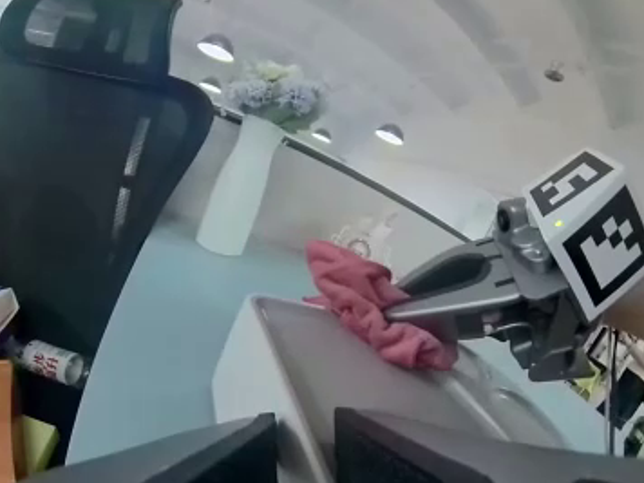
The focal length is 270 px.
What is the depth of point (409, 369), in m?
0.187
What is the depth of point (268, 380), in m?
0.127
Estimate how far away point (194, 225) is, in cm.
54.7
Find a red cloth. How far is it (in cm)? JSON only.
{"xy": [355, 286], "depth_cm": 21.1}
